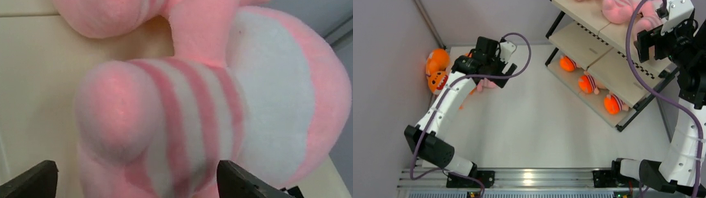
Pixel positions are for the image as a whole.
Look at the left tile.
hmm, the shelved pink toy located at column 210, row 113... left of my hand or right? right
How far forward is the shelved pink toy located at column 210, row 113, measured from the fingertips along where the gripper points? about 2.0 centimetres
